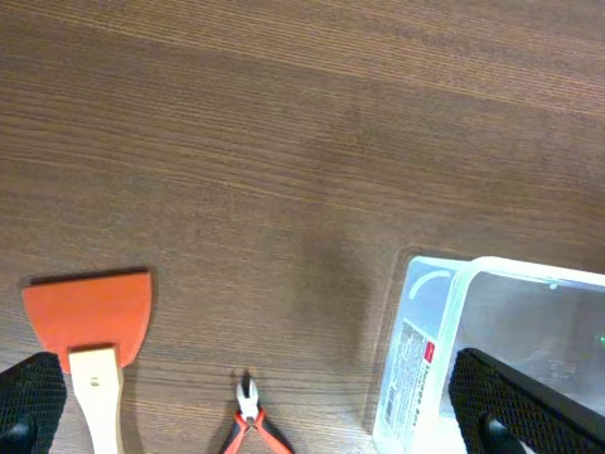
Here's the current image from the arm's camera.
In this image, the container near (x=552, y=317) sits on the gripper's right.
Distance from the fingertips to the wooden handle near (x=92, y=363): 0.258 m.
The approach depth from the fingertips to the container near (x=552, y=317) is about 0.206 m.
Moving straight along its axis, the tool tip reaches the level of the white label near (x=412, y=360) after 0.141 m.
The left/right displacement of the white label near (x=412, y=360) relative to the tool tip is 0.105 m to the right.
